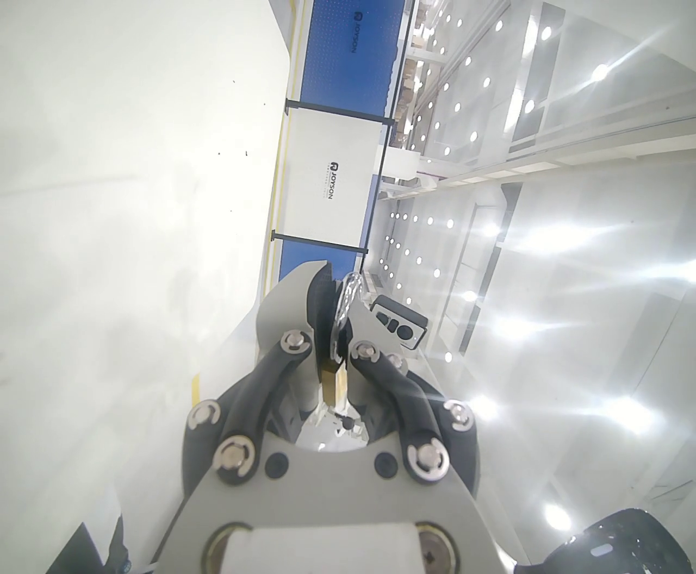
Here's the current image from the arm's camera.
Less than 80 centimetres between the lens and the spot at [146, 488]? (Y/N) N
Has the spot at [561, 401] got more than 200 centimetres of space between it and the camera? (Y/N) Y
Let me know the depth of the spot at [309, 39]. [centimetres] 241.3 centimetres
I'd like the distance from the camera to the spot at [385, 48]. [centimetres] 241.1 centimetres
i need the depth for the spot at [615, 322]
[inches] 90.0 inches
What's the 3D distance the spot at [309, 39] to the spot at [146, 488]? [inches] 148.1 inches
